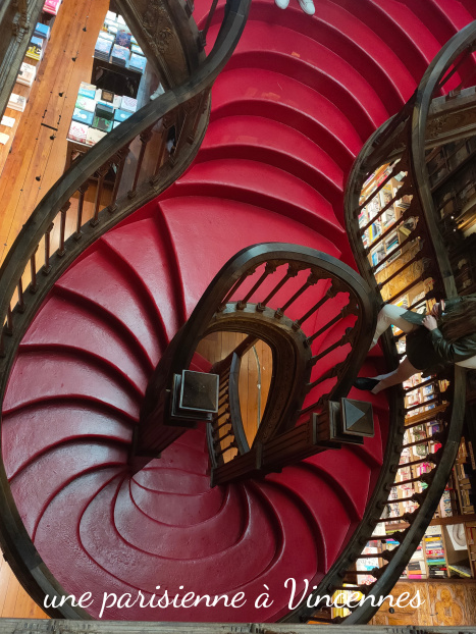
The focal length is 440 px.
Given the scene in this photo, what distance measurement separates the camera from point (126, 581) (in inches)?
108

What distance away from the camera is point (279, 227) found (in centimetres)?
368

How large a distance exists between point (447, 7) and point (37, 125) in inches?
156

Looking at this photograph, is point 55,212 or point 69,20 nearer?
point 55,212

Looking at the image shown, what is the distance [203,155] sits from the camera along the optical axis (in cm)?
326

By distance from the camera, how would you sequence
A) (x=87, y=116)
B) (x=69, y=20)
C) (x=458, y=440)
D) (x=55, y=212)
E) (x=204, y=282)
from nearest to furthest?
(x=55, y=212) → (x=458, y=440) → (x=204, y=282) → (x=87, y=116) → (x=69, y=20)

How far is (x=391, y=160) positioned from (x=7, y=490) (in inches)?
134

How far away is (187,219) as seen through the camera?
10.9 feet

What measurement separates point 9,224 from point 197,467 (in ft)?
8.92

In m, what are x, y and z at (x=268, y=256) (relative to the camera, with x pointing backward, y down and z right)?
(-2.10, -0.29, 0.14)

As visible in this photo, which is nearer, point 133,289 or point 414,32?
point 133,289

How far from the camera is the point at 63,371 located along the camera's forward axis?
2770mm

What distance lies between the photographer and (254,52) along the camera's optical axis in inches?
129

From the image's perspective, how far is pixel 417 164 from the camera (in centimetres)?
271

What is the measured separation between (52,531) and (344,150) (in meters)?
3.48

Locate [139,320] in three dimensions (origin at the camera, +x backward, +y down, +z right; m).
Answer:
(-3.06, 0.02, -0.68)

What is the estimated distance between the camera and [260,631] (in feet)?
4.01

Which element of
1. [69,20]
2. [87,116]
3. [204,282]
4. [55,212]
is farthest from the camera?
[69,20]

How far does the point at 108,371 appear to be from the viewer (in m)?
2.99

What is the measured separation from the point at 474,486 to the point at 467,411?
72 cm

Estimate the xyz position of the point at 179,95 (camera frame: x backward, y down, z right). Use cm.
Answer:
(-235, -118, -31)

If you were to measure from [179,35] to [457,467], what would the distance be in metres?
4.27

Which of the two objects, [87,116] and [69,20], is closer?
[87,116]
